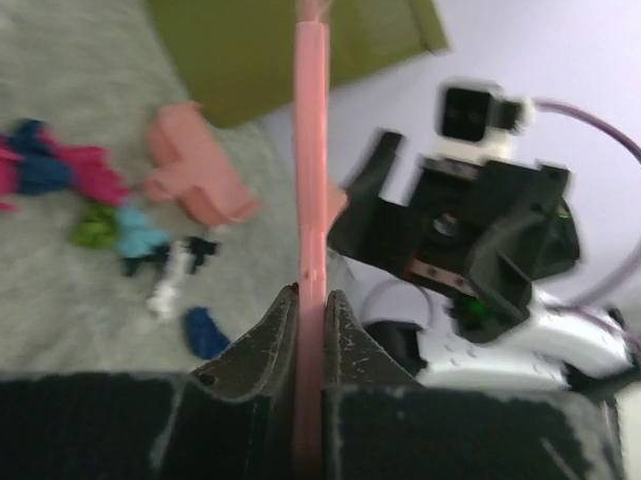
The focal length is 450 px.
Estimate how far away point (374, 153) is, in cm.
33.3
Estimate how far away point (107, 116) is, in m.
0.399
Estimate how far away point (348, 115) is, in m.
0.734
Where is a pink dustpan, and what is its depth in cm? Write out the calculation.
Pixel: (197, 180)
Endpoints: (154, 121), (219, 225)
Span in the image = √((219 − 154)² + (225 − 121)²) = 123 px
Physical span ≈ 12.1 cm
Depth = focal length × physical span ÷ span in the image = 450 × 12.1 ÷ 123 = 44.3 cm
